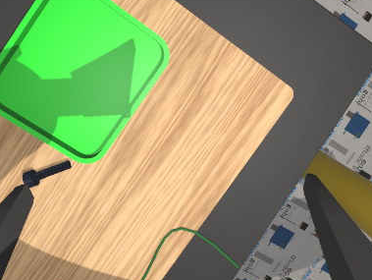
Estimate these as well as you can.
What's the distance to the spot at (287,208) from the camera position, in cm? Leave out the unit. 127.6
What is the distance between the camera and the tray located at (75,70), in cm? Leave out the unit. 36.7
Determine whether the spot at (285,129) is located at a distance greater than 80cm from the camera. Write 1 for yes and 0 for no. 0
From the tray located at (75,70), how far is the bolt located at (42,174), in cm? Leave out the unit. 12.3
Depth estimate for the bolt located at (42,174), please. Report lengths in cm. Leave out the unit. 38.4
